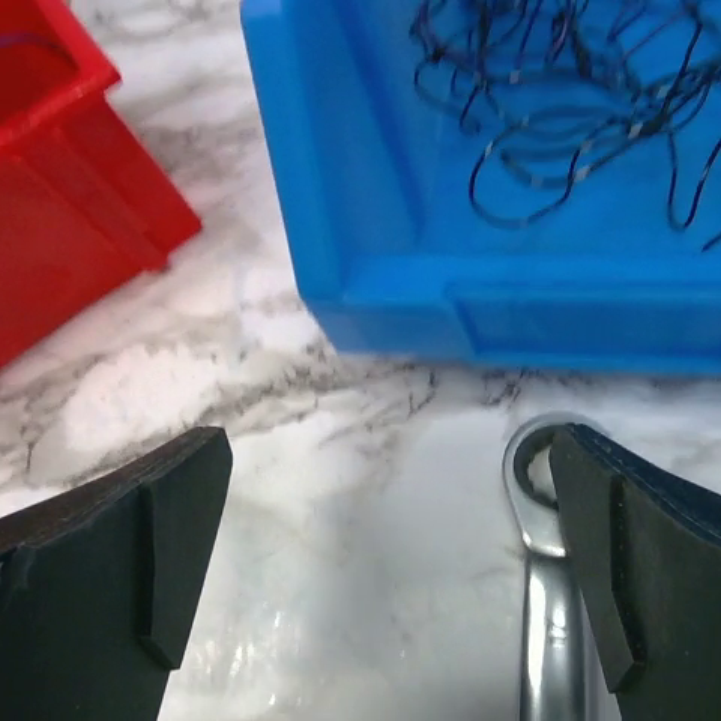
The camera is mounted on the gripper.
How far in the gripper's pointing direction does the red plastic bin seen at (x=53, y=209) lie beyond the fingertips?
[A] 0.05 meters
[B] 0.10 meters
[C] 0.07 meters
B

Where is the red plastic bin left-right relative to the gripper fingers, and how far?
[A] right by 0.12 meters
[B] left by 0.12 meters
B

